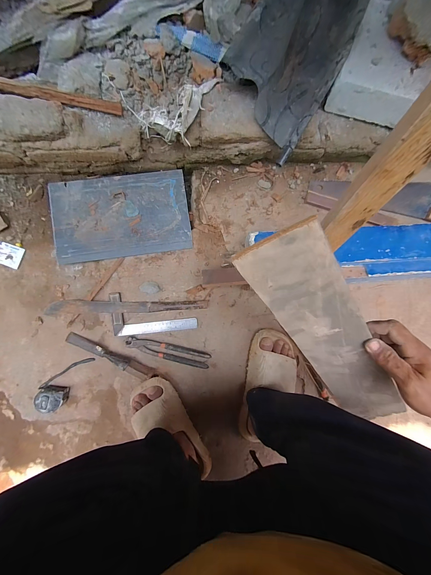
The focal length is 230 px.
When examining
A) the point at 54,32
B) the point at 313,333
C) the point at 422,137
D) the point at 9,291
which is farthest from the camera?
the point at 9,291

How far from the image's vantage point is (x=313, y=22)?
475 mm

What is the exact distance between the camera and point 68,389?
598 millimetres

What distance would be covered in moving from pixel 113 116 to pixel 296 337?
1.870ft

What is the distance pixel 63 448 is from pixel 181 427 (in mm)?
320

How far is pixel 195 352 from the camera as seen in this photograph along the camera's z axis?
583 mm

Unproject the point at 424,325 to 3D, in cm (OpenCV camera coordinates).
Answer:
(61.6, 11.2, 67.3)

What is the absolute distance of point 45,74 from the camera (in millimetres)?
470

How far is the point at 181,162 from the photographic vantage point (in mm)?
593

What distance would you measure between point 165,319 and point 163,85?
518mm

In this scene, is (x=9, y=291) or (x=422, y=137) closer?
(x=422, y=137)

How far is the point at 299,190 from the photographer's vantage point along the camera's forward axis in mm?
632

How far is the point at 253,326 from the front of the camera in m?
0.623

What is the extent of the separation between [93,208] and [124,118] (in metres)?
0.225

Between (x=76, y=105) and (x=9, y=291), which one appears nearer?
(x=76, y=105)

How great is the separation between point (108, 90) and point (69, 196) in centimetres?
26.1

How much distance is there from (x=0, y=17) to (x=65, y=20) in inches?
8.97

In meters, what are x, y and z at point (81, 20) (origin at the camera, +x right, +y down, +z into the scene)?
(-0.252, -0.504, 0.431)

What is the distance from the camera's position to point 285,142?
1.614 feet

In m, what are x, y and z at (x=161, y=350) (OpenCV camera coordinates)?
(-0.139, 0.162, 0.591)

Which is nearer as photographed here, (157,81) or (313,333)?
(313,333)

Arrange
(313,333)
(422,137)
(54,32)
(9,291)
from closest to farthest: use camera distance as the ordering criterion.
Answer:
(422,137)
(313,333)
(54,32)
(9,291)

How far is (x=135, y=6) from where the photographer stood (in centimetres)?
43.4
